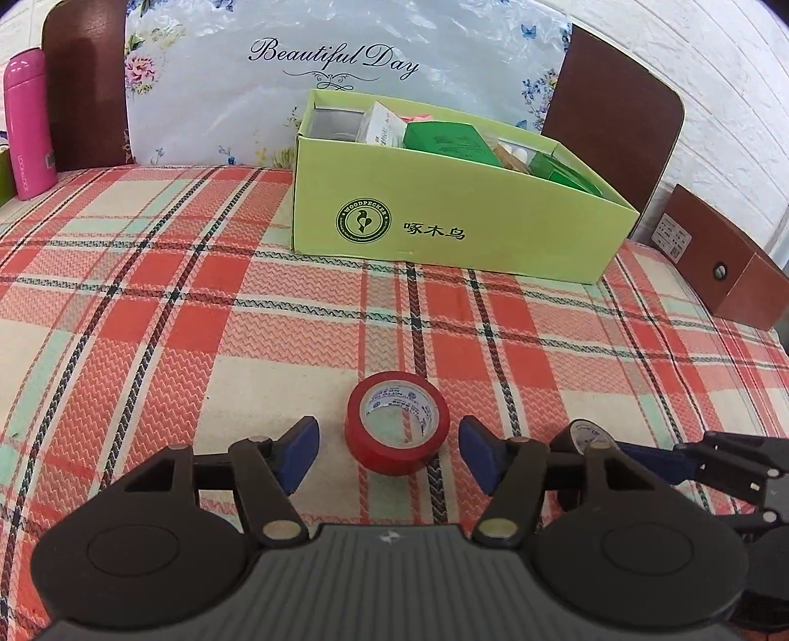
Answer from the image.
**Which is larger in real life: the red tape roll or the green cardboard box @ x=363, y=201?**
green cardboard box

**To end up at the red tape roll, should the plaid cloth @ x=160, y=310 be nudged left or right?**
right

**To land on the red tape roll, should the green cardboard box @ x=363, y=201 move up or down on screen?**
down

